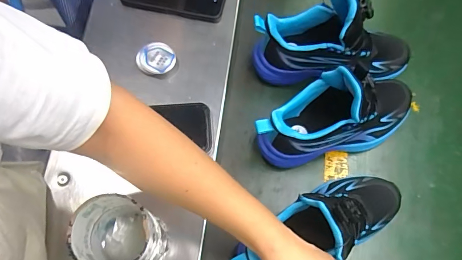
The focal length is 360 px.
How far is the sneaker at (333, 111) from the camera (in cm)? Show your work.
Opposite edges: (256, 131), (412, 95)
Physical size across the view ≈ 21.4 cm
Size in the image = sqrt((412 - 256)^2 + (131 - 95)^2) = 160 px
Distance from the camera = focal length * physical size / size in the image = 360 * 21.4 / 160 = 48.1 cm
